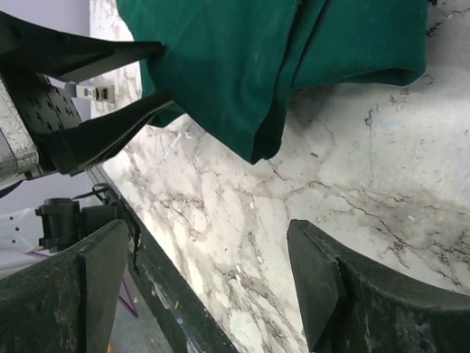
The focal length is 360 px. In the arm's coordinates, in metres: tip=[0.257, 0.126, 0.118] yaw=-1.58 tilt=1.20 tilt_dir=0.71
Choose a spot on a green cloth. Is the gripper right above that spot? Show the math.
Green cloth: at (251, 33)
Spot straight below the gripper: (369, 203)
Offset right in the picture ≈ -0.024 m
Offset up in the picture ≈ 0.091 m
Picture right, in the arm's axes = (cos(yaw), sin(yaw)) = (cos(-1.58), sin(-1.58)) = (-0.009, -1.000)
Picture up, in the arm's axes = (-sin(yaw), cos(yaw)) = (1.000, -0.009)
Move = offset right * picture right + offset up * picture up = -0.024 * (-0.009, -1.000) + 0.091 * (1.000, -0.009) = (0.091, 0.023) m
Target = tip + move = (0.257, 0.126) + (0.091, 0.023) = (0.348, 0.149) m
Length of the move = sqrt(0.091^2 + 0.023^2) = 0.094 m
Lined up (within 0.02 m)? 0.094 >= 0.02, so no
